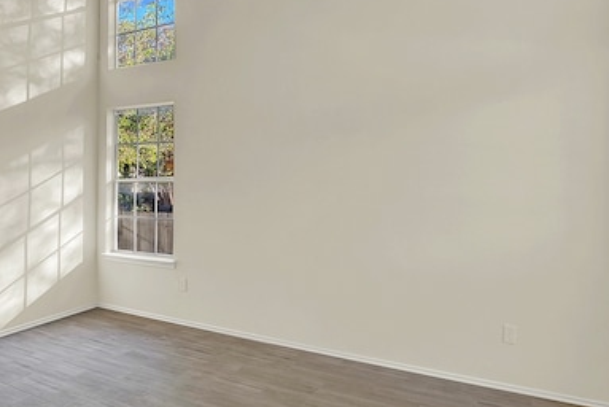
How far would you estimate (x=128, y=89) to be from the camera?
4119 mm

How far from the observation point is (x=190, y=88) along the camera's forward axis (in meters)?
3.80

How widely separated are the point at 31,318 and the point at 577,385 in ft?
14.0

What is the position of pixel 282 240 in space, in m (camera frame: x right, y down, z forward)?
(-0.19, 0.29, 3.53)

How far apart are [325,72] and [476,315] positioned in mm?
2032

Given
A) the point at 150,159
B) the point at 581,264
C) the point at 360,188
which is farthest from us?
the point at 150,159

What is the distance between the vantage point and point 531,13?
8.85 ft

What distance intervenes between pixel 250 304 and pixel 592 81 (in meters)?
2.91

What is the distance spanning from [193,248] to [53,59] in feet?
7.43

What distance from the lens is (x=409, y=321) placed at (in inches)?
125

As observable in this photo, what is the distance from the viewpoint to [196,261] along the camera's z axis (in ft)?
12.8

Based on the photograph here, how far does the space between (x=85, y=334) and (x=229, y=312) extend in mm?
1260

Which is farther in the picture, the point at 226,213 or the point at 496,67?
the point at 226,213

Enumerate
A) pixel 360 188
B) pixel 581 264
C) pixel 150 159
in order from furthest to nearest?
pixel 150 159 > pixel 360 188 > pixel 581 264

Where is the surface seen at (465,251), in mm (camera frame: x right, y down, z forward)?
(1066, 309, 2980)

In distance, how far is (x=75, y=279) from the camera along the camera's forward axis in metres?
4.23

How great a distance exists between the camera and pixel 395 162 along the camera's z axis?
123 inches

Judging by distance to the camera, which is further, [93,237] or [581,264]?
[93,237]

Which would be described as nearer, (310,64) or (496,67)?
(496,67)

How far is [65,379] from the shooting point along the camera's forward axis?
2928 mm

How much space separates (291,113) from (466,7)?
57.3 inches

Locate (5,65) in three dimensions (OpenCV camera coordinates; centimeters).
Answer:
(-259, -119, 345)

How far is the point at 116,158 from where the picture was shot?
14.4ft
